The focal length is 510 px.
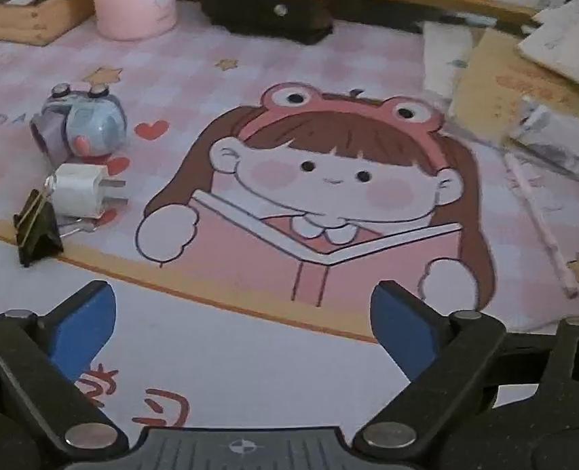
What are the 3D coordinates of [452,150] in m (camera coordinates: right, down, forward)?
(0.115, -0.056, 0.340)

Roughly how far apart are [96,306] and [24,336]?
0.123ft

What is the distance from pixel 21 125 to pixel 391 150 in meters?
0.28

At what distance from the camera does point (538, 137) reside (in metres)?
0.34

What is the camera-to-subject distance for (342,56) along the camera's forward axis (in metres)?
0.43

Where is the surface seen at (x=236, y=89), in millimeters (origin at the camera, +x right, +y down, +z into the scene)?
(-41, -114, 386)

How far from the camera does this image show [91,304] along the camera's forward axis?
115 millimetres

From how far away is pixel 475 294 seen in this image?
10.13 inches

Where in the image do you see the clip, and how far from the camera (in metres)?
[38, 230], 0.254 metres

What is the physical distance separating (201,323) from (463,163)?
205 mm

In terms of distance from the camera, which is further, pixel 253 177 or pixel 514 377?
pixel 253 177

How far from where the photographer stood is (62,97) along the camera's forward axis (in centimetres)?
30.5

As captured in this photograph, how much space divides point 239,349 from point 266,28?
323 mm

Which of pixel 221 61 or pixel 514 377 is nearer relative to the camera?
pixel 514 377

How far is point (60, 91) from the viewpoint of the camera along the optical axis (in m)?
0.30

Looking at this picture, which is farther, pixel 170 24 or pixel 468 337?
pixel 170 24

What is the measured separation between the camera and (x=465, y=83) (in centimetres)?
38.3

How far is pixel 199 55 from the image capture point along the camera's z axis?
426 mm
